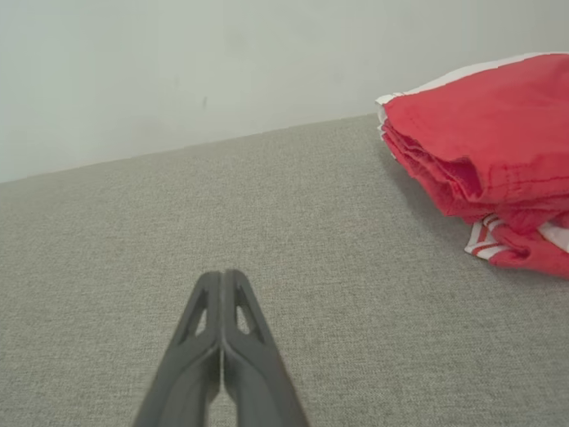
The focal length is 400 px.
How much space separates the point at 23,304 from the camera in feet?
0.795

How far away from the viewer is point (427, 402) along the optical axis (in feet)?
0.549

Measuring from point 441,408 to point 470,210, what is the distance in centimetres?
10.3

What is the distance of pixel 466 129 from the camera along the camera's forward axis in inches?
9.73

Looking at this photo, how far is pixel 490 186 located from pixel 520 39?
0.474 meters

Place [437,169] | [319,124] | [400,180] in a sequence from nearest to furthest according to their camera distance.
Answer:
[437,169] < [400,180] < [319,124]

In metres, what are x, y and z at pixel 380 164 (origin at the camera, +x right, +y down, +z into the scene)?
(0.074, -0.037, 0.332)

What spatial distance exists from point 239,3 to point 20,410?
515mm

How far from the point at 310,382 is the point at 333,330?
0.103 feet

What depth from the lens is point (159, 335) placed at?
21.0cm

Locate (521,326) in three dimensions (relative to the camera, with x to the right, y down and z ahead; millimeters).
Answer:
(110, 53, 192)

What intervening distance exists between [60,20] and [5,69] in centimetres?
11.4

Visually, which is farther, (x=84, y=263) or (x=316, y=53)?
(x=316, y=53)

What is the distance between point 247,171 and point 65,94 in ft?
1.272

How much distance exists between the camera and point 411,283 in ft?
0.725

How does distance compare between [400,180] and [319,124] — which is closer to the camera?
[400,180]

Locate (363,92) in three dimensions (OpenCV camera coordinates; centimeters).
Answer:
(10.6, -16.3, 59.6)

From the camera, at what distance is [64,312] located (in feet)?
0.763

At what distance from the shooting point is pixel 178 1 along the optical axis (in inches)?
20.95

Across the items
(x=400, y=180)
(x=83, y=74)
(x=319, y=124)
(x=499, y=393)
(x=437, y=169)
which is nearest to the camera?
(x=499, y=393)

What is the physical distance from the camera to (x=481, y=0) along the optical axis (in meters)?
0.545

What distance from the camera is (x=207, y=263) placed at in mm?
253
